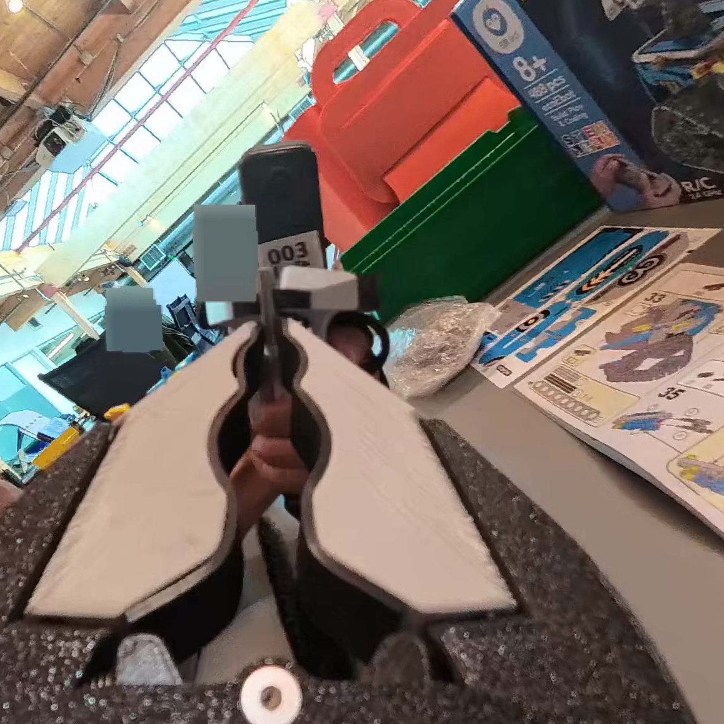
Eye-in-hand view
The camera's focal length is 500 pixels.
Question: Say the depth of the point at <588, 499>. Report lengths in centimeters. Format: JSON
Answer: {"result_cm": 25.9}

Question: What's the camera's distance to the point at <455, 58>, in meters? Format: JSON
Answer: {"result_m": 0.682}

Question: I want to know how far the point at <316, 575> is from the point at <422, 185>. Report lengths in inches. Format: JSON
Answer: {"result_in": 26.5}

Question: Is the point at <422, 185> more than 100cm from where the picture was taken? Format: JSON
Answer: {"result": false}

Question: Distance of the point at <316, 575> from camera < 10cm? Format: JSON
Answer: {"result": true}

